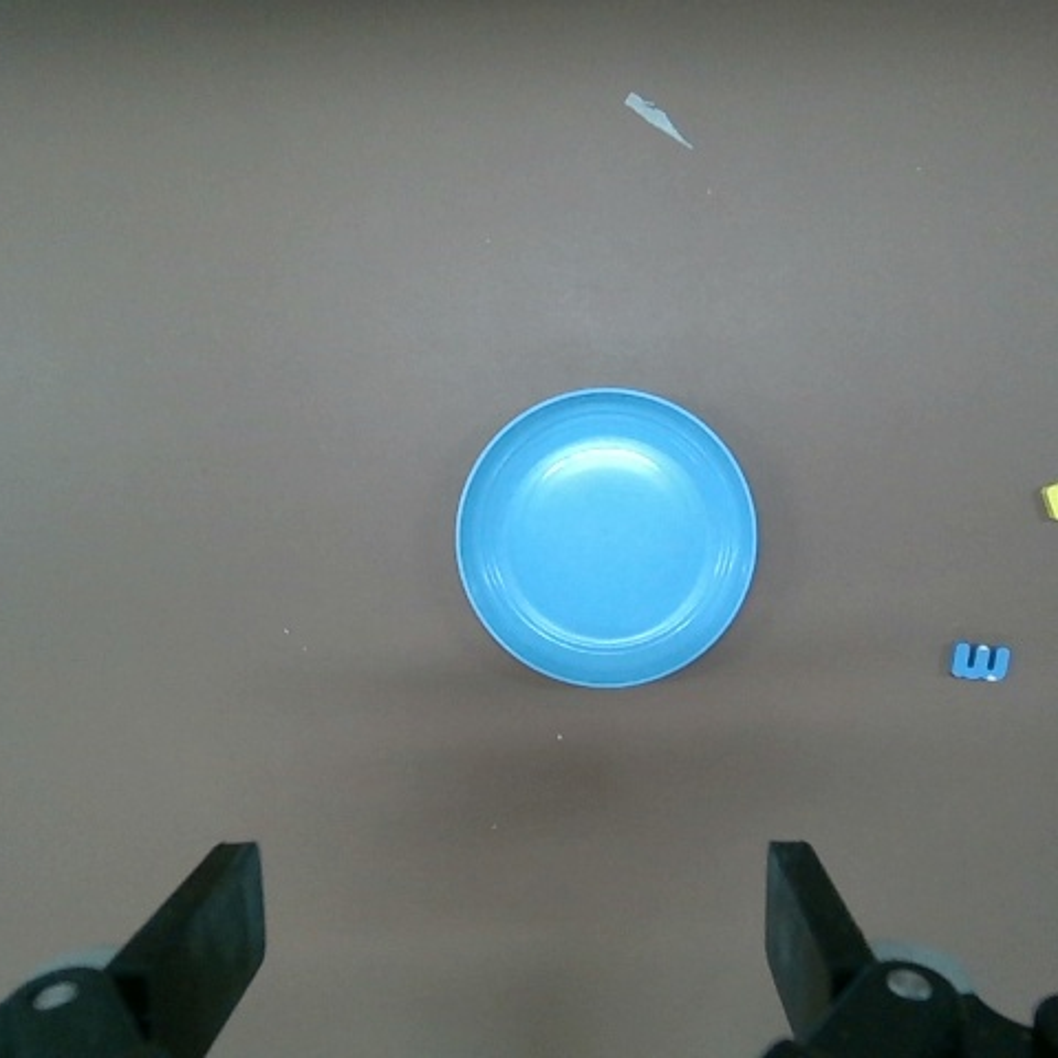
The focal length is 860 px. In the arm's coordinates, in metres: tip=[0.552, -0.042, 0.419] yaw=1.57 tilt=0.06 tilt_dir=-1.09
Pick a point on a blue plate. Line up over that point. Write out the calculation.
Blue plate: at (607, 541)
Going straight down, the gripper lands at: (590, 557)
Gap right in the image ≈ 0.012 m
Gap up in the image ≈ 0.012 m
Image right, in the arm's axes = (cos(yaw), sin(yaw)) = (cos(1.57), sin(1.57)) = (0.001, 1.000)
Image up, in the arm's axes = (-sin(yaw), cos(yaw)) = (-1.000, 0.001)
Move = gap right * image right + gap up * image up = 0.012 * (0.001, 1.000) + 0.012 * (-1.000, 0.001) = (-0.012, 0.012) m
Goal = tip + move = (0.552, -0.042) + (-0.012, 0.012) = (0.540, -0.030) m
Distance to move = sqrt((-0.012)^2 + 0.012^2) = 0.017 m
Lined up to begin with (within 0.02 m)? 0.017 < 0.02, so yes
